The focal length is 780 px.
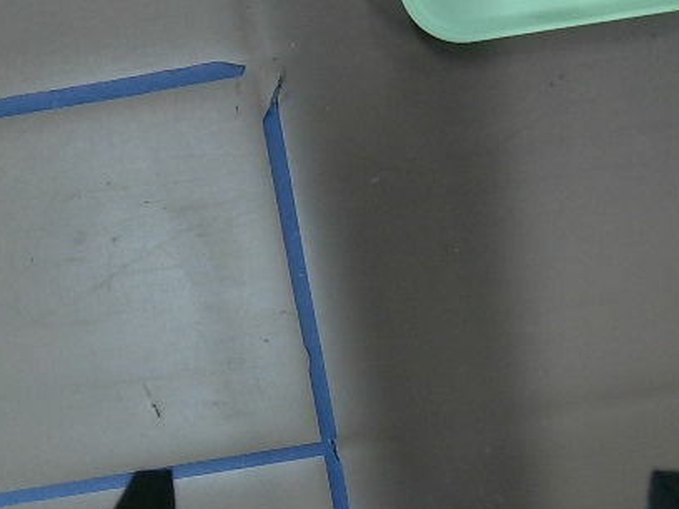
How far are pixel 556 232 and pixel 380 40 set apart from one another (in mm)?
150

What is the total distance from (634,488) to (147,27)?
41.3 cm

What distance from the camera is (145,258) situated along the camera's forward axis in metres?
0.449

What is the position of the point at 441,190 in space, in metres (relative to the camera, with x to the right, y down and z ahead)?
(0.058, -0.037, 0.442)

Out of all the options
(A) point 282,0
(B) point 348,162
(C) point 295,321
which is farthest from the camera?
(C) point 295,321

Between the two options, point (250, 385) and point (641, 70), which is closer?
point (641, 70)

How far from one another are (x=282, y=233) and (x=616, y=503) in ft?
0.935

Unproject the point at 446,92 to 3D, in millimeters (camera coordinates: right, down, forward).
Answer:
(59, -89, 425)

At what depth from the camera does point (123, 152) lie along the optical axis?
1.407 feet

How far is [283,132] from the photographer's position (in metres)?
0.429

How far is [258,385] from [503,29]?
0.251 m

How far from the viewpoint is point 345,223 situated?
0.447m

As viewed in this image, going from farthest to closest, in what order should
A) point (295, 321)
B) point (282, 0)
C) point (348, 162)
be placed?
point (295, 321)
point (348, 162)
point (282, 0)

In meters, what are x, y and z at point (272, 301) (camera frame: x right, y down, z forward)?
(-0.040, 0.028, 0.460)

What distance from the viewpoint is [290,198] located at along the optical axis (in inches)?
17.35

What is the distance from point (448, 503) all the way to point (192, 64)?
317 mm

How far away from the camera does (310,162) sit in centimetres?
43.4

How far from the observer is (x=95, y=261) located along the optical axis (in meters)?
0.448

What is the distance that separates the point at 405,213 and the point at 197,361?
0.504 feet

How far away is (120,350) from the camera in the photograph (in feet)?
1.531

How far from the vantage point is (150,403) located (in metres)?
0.479

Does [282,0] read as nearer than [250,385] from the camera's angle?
Yes

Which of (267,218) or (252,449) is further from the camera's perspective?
(252,449)
